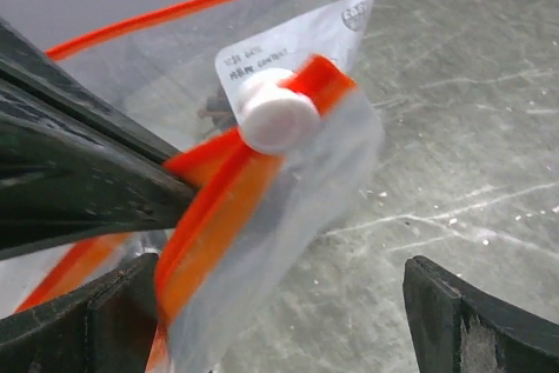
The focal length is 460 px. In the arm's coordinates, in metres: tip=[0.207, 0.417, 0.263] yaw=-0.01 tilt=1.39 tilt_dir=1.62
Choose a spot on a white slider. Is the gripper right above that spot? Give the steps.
White slider: at (277, 117)
Where the gripper would land: (291, 259)
Gap right in the picture ~ 0.017 m, ignoring height (the point only appears left of the landing spot because of the viewpoint)
Gap up in the picture ~ 0.007 m
Picture right, in the arm's axes = (cos(yaw), sin(yaw)) = (cos(-0.01), sin(-0.01)) = (1.000, -0.010)
Picture up, in the arm's axes = (-sin(yaw), cos(yaw)) = (0.010, 1.000)
Move = gap right * picture right + gap up * picture up = 0.017 * (1.000, -0.010) + 0.007 * (0.010, 1.000) = (0.017, 0.007) m
Target = tip + move = (0.207, 0.417) + (0.017, 0.007) = (0.224, 0.424) m
Length of the move = sqrt(0.017**2 + 0.007**2) = 0.018 m
Lined up (within 0.02 m)? 0.018 < 0.02, so yes
